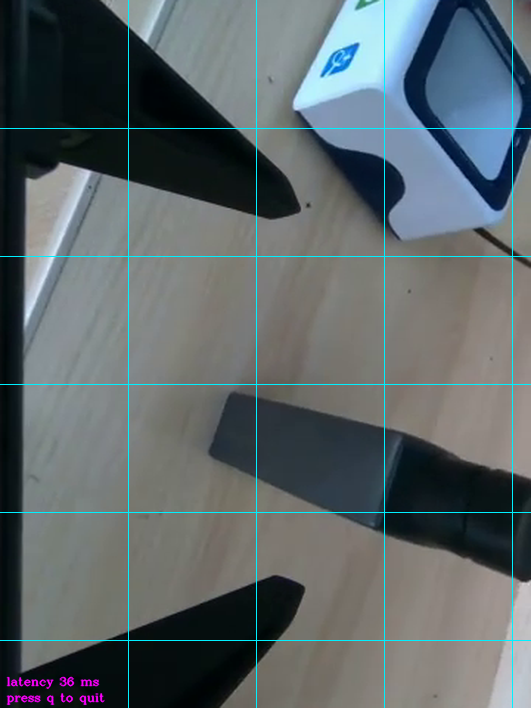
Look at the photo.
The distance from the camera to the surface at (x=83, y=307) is 0.185 m.
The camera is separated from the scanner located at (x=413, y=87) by 0.208 m.
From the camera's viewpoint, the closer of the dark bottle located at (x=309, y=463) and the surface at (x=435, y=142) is the dark bottle located at (x=309, y=463).
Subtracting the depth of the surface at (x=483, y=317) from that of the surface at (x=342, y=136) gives -0.146 m.
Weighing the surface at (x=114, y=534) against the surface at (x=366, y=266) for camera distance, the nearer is the surface at (x=114, y=534).
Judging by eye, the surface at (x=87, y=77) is 0.066 m from the camera.
